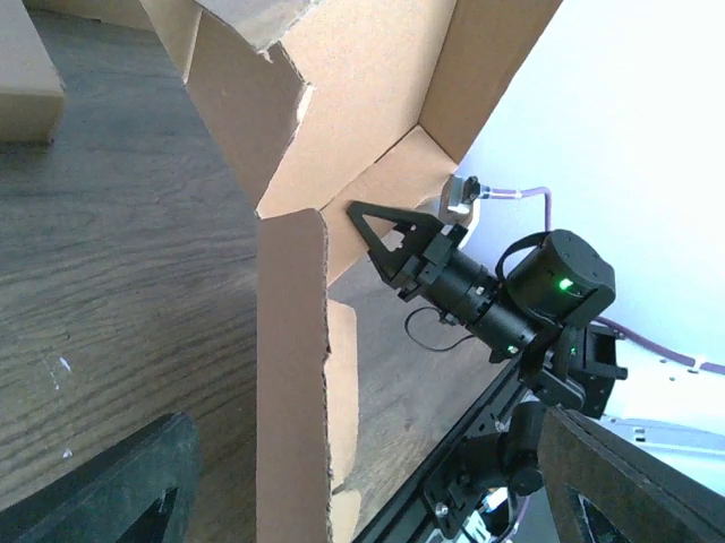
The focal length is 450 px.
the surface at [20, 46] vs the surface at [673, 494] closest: The surface at [673, 494]
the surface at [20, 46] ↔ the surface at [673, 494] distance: 45.9 centimeters
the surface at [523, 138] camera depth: 73.7 centimeters
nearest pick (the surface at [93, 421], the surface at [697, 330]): The surface at [93, 421]
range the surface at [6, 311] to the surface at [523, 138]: 71.7 centimeters
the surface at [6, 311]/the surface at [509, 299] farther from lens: The surface at [509, 299]
